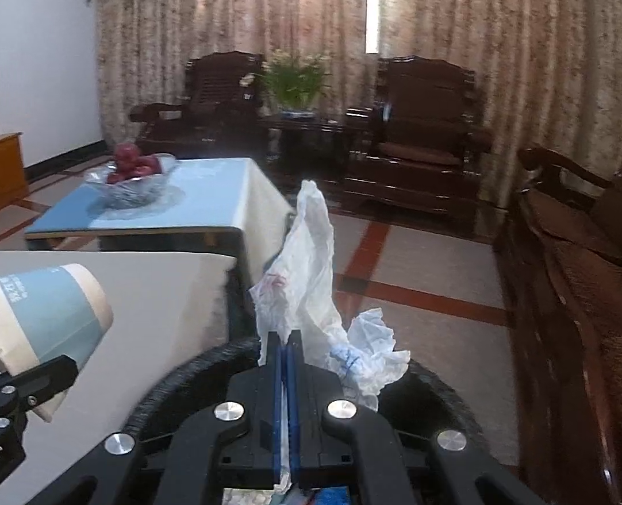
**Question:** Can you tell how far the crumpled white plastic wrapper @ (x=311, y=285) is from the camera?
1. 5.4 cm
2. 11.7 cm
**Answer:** 2

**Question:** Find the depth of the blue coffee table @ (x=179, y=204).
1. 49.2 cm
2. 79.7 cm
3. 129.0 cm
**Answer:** 2

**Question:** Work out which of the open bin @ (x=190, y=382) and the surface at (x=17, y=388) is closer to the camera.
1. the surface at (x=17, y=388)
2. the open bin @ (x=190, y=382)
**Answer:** 1

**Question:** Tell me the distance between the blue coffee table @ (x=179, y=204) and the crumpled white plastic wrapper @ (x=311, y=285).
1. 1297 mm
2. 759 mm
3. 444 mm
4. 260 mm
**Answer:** 2

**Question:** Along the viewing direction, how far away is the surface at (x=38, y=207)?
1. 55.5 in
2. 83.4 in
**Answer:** 2

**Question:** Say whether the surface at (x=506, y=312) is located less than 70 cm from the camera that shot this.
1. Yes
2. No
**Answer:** 2

